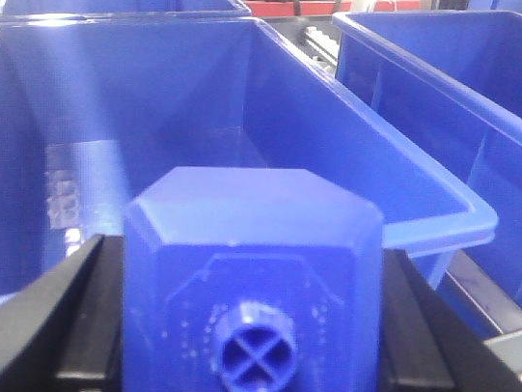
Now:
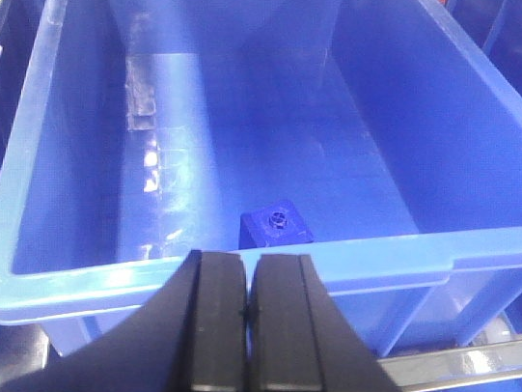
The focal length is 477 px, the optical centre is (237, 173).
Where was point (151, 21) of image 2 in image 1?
[70, 113]
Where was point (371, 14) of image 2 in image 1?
[272, 89]
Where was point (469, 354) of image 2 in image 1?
hidden
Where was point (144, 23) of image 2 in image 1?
[62, 115]
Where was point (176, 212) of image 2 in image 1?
hidden
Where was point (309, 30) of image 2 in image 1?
[220, 111]
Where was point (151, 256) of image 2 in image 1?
hidden
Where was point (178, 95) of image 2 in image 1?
[100, 176]
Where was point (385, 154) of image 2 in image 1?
hidden
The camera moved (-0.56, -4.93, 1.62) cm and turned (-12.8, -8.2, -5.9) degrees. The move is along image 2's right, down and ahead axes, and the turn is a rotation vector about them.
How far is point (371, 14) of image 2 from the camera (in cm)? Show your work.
Match in image 1: (272, 89)
Lens distortion: small
With the camera's turn undone = (272, 89) rotated by (12.8, 8.2, 5.9) degrees = (362, -23)
Parallax in y = -23 - 14 = -37 px
Pixels from centre = -23 - 173 = -196 px
Depth = (focal length · move down - pixels from centre · move ahead) / parallax = (477 · (-4.93) - (-196) · 1.62) / (-37) = (-2351.61 - (-317.52)) / (-37) = -2034.09 / (-37) = 55.0 cm
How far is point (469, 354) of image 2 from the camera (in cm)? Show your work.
Match in image 1: hidden, so can't triangulate
Depth ≈ 39.0 cm
